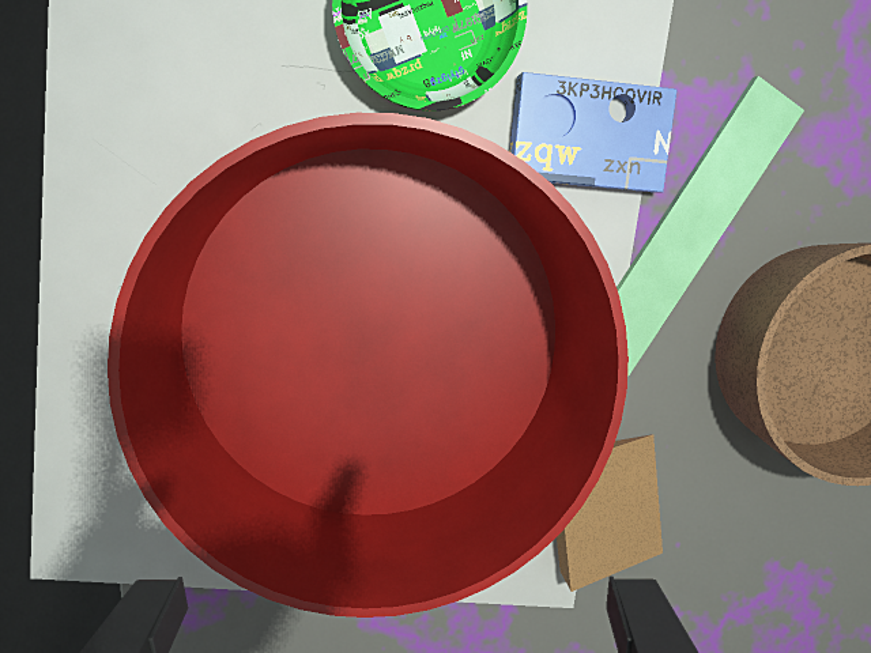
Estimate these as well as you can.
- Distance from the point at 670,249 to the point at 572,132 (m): 0.091 meters
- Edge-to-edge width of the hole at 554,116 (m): 0.024 meters
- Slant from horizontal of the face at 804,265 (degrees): 87°
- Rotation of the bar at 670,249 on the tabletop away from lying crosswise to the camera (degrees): 58°
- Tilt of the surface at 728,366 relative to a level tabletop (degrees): 84°
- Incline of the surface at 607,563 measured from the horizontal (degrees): 20°
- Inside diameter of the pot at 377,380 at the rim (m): 0.221 meters
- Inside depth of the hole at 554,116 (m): 0.004 meters
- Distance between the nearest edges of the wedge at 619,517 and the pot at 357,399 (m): 0.015 meters
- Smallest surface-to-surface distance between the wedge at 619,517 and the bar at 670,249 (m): 0.041 meters
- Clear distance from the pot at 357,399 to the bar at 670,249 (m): 0.012 meters
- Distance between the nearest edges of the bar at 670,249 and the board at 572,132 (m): 0.013 meters
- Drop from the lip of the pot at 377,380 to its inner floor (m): 0.094 meters
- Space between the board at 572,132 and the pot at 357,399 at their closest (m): 0.007 meters
